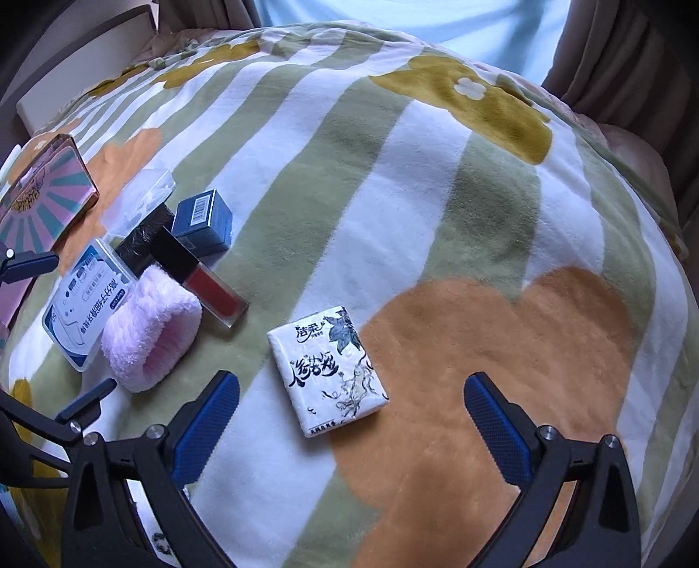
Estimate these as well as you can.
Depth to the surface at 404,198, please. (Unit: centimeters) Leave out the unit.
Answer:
19.1
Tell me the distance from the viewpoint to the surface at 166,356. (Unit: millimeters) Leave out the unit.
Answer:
141
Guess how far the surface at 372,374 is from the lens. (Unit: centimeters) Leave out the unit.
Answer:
13.8
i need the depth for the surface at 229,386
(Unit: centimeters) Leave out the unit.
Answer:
10.3
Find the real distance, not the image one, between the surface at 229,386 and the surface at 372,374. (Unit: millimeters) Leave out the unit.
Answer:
73
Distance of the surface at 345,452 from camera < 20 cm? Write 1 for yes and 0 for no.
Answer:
1
